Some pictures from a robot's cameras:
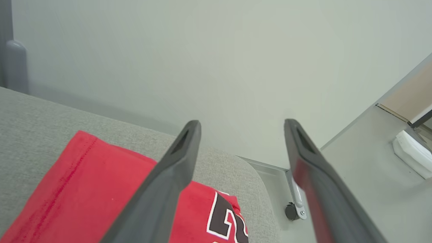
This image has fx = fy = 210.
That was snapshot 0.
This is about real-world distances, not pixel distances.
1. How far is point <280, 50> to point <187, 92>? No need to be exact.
0.26 meters
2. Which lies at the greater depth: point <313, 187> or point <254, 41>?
point <254, 41>
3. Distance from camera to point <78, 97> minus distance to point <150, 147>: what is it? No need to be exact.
0.23 meters
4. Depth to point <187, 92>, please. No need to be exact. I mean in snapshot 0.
0.56 meters
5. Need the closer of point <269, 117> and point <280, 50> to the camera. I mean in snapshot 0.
point <280, 50>
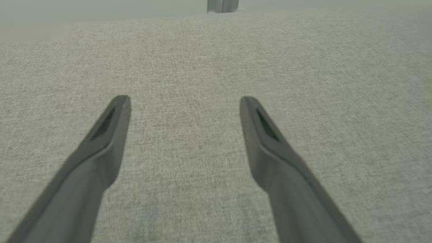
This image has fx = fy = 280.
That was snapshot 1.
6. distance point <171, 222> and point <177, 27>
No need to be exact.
0.21 meters
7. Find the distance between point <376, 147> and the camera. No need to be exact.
0.18 meters
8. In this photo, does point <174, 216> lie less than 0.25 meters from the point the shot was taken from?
yes
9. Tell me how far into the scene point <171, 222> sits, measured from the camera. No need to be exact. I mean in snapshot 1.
0.14 meters
